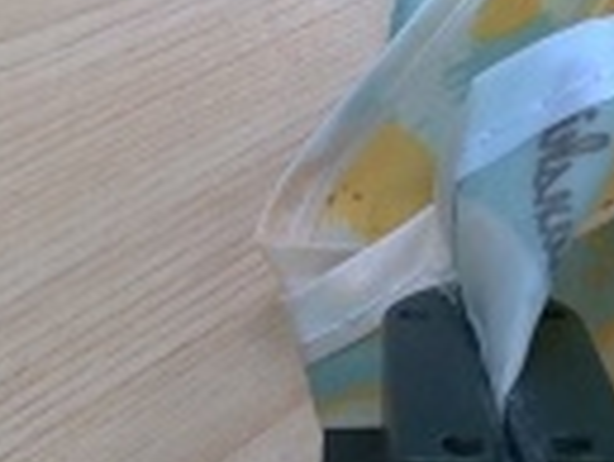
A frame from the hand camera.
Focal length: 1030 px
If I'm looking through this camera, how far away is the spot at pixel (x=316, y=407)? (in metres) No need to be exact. 0.13 metres
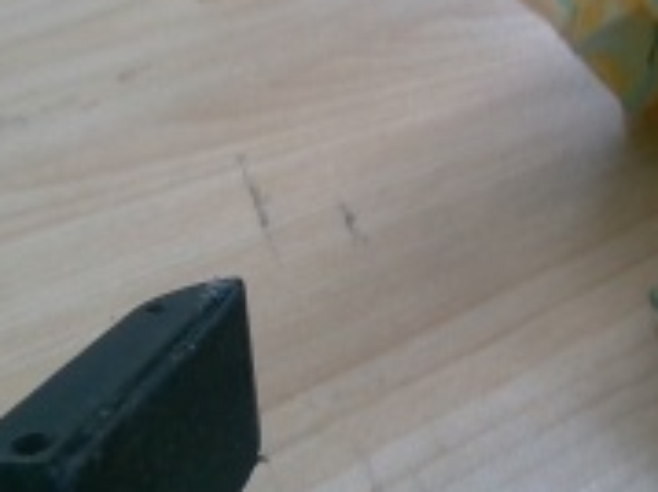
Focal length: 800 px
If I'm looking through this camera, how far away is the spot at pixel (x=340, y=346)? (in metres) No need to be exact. 0.19 metres
